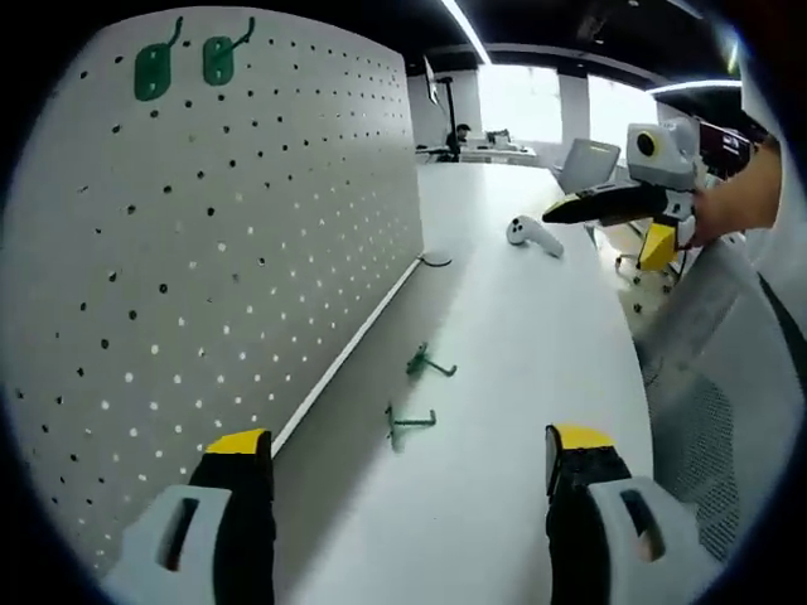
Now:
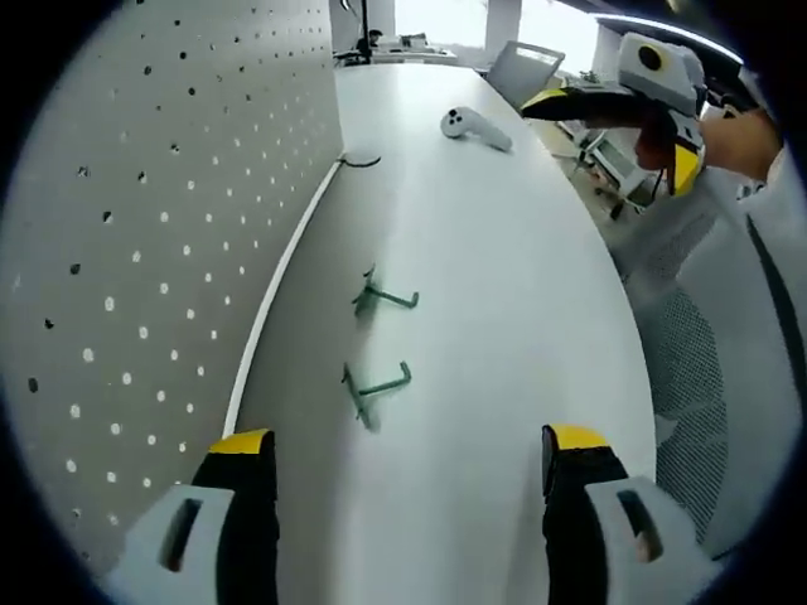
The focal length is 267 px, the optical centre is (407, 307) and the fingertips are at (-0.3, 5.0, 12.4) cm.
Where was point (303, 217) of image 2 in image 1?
[377, 307]
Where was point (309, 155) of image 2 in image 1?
[387, 246]
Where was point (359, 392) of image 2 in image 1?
[395, 421]
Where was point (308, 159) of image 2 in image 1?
[386, 249]
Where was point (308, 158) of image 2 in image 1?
[386, 248]
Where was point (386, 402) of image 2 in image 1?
[413, 436]
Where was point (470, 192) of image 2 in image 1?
[519, 294]
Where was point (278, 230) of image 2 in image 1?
[351, 313]
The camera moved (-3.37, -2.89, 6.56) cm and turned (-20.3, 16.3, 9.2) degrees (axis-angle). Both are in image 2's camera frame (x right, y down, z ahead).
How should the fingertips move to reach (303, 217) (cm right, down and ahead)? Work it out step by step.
Match in image 1: (377, 307)
Lens distortion: too large to triangulate
Estimated depth ≈ 25.6 cm
Right of the camera ≈ -11.0 cm
Down from the camera ≈ -9.6 cm
From the fingertips = (right, down, depth) - fingertips = (-11.0, -9.6, 25.6) - (-0.3, 5.0, 12.4) = (-10.7, -14.6, 13.2) cm
Between the fingers? no
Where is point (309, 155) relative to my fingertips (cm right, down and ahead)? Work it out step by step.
Match in image 1: (387, 246)
Lens distortion: too large to triangulate
Estimated depth ≈ 24.0 cm
Right of the camera ≈ -10.5 cm
Down from the camera ≈ -16.4 cm
From the fingertips = (right, down, depth) - fingertips = (-10.5, -16.4, 24.0) - (-0.3, 5.0, 12.4) = (-10.2, -21.4, 11.6) cm
Between the fingers? no
